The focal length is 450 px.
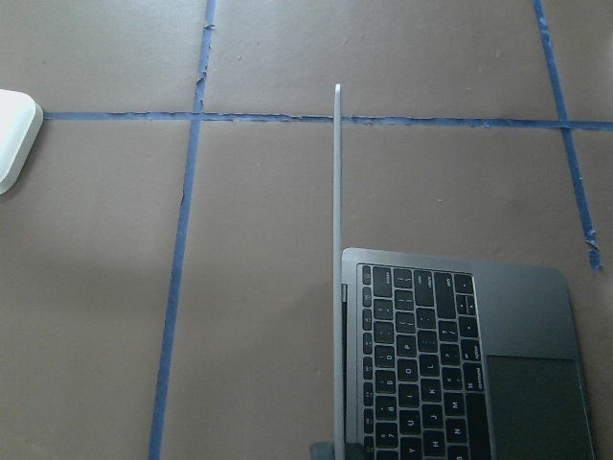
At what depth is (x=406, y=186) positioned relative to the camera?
1.477 feet

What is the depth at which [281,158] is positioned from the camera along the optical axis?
0.46 m

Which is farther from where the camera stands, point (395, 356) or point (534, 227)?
point (534, 227)

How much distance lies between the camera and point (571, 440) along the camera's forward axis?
35.2 cm

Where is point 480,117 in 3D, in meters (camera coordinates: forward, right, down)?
(0.477, 0.186, -0.123)

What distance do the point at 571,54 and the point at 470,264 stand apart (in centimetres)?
29.7

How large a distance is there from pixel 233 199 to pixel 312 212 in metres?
0.08

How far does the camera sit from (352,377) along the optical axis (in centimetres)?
34.0

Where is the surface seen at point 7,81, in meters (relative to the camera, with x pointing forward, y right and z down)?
(0.509, -0.345, -0.173)

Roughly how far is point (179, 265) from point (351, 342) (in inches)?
7.08

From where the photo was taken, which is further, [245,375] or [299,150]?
[299,150]

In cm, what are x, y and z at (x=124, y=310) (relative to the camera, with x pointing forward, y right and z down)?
(41.0, -16.8, 7.1)

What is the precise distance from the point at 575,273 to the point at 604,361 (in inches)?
3.16

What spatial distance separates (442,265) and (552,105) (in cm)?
23.6

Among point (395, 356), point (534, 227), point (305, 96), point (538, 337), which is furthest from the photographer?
point (305, 96)

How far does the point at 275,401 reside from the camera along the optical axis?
38.1 cm

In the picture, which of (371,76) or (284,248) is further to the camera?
(371,76)

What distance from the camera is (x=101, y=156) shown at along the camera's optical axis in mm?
469

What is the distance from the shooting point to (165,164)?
46.3 centimetres

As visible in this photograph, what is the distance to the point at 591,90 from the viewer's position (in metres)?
0.49

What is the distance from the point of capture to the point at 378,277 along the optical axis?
1.243 feet

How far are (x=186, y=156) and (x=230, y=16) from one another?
7.78 inches

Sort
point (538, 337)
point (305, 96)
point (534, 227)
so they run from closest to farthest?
point (538, 337) < point (534, 227) < point (305, 96)
